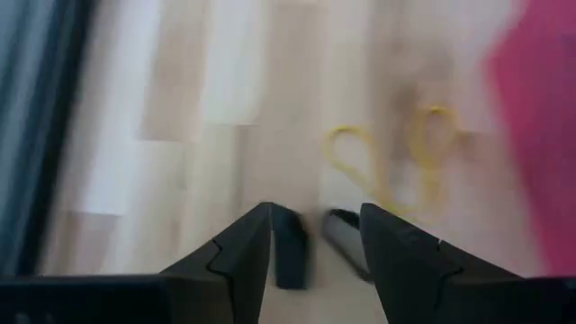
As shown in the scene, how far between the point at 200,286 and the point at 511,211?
200mm

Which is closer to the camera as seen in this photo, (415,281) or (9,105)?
(415,281)

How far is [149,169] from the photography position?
201 mm

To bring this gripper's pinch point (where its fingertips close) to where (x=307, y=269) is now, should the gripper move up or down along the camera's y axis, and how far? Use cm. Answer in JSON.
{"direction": "down", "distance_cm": 4.4}

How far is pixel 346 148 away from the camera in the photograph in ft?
0.632

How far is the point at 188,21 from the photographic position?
22.1 cm

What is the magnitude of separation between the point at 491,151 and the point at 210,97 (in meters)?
0.191

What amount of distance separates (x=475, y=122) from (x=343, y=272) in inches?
5.07

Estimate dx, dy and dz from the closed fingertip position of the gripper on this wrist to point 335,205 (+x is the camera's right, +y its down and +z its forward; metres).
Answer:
(0.019, 0.007, 0.077)

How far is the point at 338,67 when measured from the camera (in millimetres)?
203

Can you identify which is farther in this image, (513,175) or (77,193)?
(77,193)

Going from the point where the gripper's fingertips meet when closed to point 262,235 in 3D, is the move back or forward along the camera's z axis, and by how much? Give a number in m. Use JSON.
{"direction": "back", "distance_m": 0.025}

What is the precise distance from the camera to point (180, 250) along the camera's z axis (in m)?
0.189

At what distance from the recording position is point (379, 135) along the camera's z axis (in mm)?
192

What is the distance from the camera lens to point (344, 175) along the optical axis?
0.190 meters

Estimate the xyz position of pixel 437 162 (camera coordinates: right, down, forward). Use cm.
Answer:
(9.4, -0.2, 18.6)

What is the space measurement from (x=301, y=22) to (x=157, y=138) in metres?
0.133

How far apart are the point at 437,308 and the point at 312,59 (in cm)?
18.0

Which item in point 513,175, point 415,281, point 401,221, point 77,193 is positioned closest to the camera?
point 415,281

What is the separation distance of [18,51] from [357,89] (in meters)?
0.246

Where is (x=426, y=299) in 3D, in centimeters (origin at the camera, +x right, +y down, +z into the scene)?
(3.0, 3.0, 6.4)

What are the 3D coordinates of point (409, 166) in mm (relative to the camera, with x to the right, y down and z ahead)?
(77, 1, 187)

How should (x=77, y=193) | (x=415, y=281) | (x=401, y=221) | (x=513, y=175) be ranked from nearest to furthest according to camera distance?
(x=415, y=281) → (x=401, y=221) → (x=513, y=175) → (x=77, y=193)

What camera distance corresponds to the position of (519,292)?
41 mm

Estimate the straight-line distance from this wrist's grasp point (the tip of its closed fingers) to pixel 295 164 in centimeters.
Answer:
8.7

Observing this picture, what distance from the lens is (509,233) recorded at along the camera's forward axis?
17.4cm

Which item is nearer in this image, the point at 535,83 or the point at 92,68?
the point at 535,83
